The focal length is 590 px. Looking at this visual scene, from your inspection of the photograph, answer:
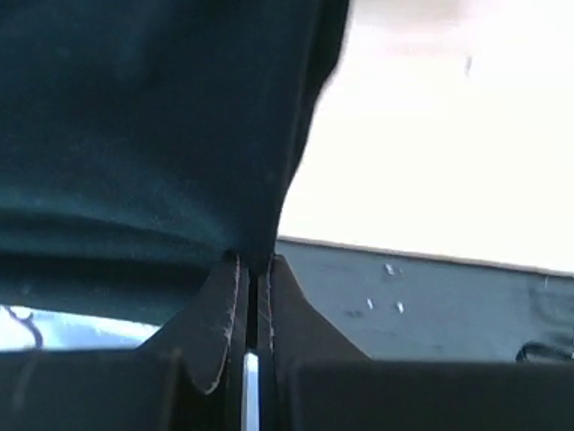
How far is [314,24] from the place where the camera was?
249 mm

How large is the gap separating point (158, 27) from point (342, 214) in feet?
0.450

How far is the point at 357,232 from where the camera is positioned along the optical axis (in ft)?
1.081

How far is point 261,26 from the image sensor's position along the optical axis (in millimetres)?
251

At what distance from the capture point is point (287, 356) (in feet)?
0.265

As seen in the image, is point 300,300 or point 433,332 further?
point 433,332

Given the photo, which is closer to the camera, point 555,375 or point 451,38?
point 555,375

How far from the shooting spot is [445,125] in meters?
0.266

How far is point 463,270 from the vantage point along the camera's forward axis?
30.8 centimetres

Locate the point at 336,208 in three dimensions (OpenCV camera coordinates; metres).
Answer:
(0.027, -0.004, 0.326)

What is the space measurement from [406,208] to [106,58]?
0.167 meters

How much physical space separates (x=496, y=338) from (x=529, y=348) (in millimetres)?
17

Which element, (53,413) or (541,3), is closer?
(53,413)

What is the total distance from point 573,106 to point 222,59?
145mm

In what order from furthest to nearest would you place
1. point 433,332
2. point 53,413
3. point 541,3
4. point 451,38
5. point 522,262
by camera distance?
point 433,332 → point 522,262 → point 451,38 → point 541,3 → point 53,413

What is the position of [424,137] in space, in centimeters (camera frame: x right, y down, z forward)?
(6.3, -3.6, 27.4)

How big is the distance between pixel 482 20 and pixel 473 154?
0.203 ft

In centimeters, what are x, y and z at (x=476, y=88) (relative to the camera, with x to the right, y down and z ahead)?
(8.0, -5.4, 24.9)

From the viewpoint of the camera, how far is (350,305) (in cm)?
36.3

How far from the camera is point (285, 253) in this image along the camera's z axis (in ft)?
1.185

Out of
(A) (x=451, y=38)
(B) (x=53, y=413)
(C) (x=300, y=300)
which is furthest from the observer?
(A) (x=451, y=38)

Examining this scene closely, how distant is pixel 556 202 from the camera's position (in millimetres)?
264

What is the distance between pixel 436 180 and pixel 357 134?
1.71 inches
